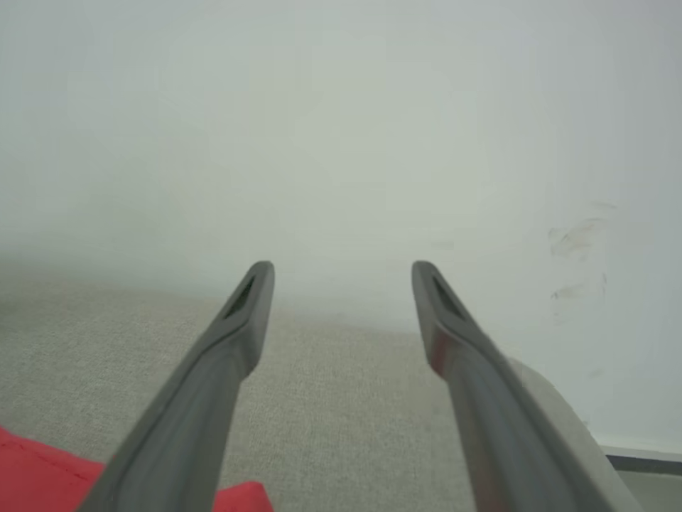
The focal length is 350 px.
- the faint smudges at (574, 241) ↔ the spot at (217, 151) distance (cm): 55
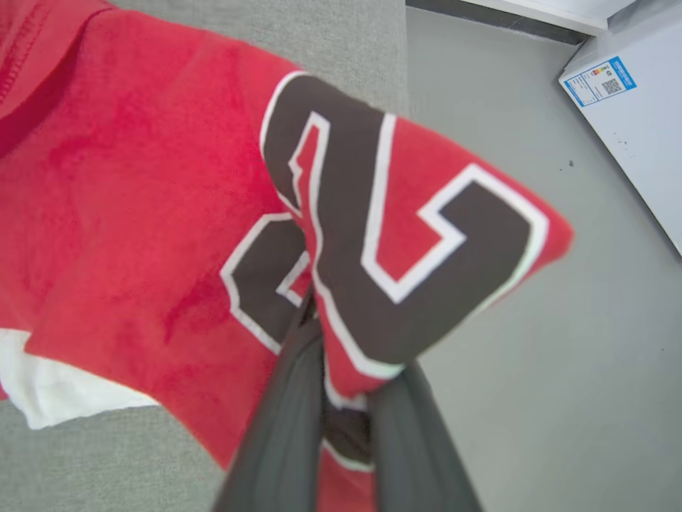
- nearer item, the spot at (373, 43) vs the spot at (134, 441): spot at (134, 441)
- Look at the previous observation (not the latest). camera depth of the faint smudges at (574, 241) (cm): 52
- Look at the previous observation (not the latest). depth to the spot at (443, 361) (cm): 8
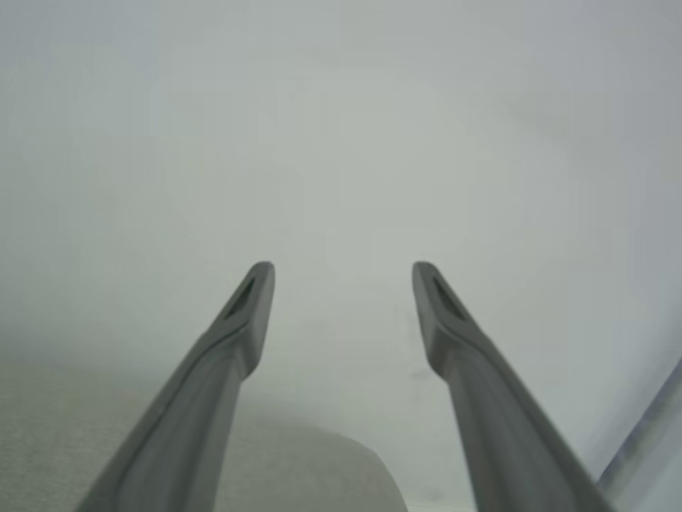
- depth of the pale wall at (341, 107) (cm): 47
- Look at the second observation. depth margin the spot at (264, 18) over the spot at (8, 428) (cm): 3
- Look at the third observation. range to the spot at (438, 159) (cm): 51
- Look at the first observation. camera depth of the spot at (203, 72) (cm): 47
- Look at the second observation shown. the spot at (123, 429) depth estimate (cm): 16
